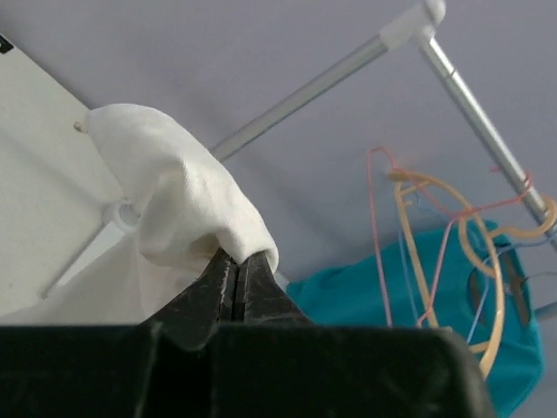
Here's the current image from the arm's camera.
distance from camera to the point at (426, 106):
0.700 meters.
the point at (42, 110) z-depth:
0.635 meters.
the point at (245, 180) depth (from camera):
0.817 meters.
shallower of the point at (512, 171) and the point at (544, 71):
The point at (512, 171).
